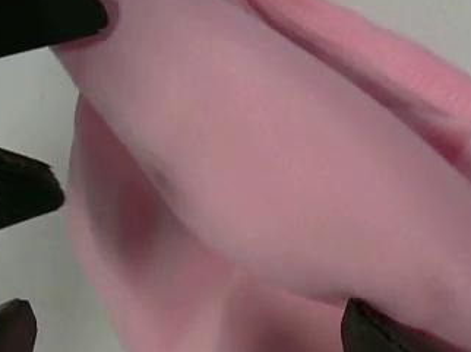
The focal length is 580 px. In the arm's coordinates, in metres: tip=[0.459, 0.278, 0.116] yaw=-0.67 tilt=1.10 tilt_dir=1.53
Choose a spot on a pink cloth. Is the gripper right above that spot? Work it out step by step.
Pink cloth: at (281, 159)
Where the gripper would land: (390, 280)
Offset right in the picture ≈ 0.009 m, after correcting for the viewing angle (in raw pixels, the point is left of the landing spot)
Offset up in the picture ≈ 0.040 m
Picture right, in the arm's axes = (cos(yaw), sin(yaw)) = (cos(-0.67), sin(-0.67)) = (0.784, -0.621)
Picture up, in the arm's axes = (-sin(yaw), cos(yaw)) = (0.621, 0.784)
Move = offset right · picture right + offset up · picture up = 0.009 · (0.784, -0.621) + 0.040 · (0.621, 0.784) = (0.032, 0.026) m
New position = tip + move = (0.459, 0.278) + (0.032, 0.026) = (0.491, 0.304) m
Length of the move = √(0.032² + 0.026²) = 0.041 m
Lined up (within 0.02 m)? 0.041 ≥ 0.02, so no
